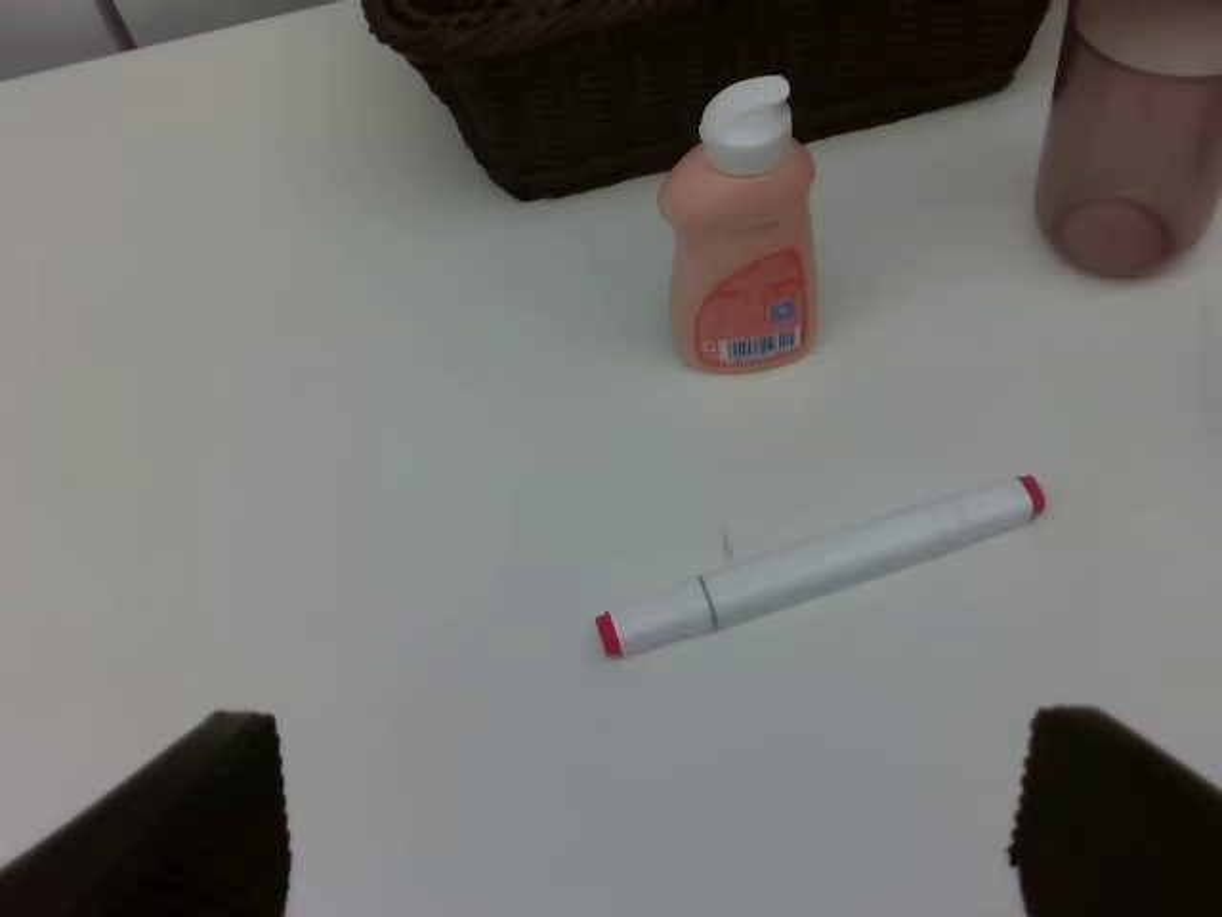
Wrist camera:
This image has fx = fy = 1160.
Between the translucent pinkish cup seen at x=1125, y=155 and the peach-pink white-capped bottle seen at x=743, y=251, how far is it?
137 mm

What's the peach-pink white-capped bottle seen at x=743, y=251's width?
49 mm

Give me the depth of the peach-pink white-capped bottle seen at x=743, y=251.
396 mm

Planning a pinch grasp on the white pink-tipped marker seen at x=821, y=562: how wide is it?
18 mm

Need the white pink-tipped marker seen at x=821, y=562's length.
156 mm

